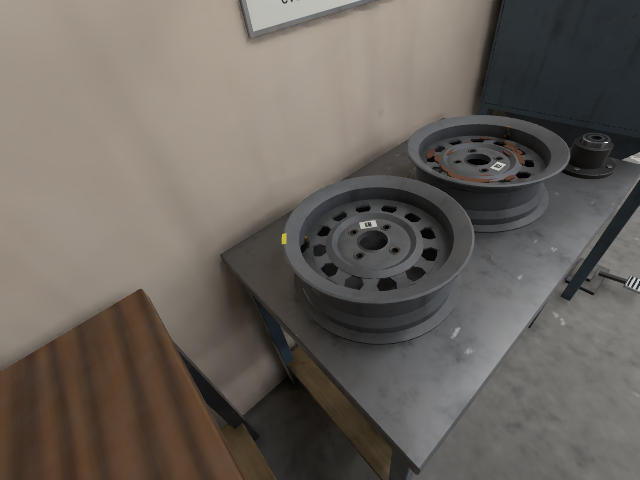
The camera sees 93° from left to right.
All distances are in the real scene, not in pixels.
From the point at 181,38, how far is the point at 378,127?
2.040 feet

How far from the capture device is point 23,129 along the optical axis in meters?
0.456

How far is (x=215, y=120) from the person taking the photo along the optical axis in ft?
2.081

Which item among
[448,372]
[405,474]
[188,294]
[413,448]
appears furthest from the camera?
[188,294]

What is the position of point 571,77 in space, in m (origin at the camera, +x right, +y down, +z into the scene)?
(0.827, -0.534, 1.003)

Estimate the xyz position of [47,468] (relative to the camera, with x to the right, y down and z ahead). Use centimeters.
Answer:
(-36.9, 31.0, 41.3)

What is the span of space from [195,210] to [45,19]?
377mm

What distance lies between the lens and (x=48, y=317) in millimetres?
599

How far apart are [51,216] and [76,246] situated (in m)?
0.071

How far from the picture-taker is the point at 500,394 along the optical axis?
1188 mm

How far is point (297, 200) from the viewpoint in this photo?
2.936ft

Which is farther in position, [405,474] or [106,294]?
[106,294]

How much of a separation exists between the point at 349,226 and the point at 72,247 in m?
0.539

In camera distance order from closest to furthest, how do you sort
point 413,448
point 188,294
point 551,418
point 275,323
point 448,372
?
point 413,448 < point 448,372 < point 188,294 < point 275,323 < point 551,418

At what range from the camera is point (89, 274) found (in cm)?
61.2

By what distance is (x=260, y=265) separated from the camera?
0.748 metres

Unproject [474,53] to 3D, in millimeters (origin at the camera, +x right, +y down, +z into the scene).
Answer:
(580, -700, 1144)

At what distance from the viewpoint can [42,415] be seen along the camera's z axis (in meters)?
0.467

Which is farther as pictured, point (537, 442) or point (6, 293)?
point (537, 442)

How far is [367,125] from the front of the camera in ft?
3.093

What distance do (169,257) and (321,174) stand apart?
1.545ft

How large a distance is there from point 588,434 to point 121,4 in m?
1.721

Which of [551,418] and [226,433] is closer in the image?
[226,433]
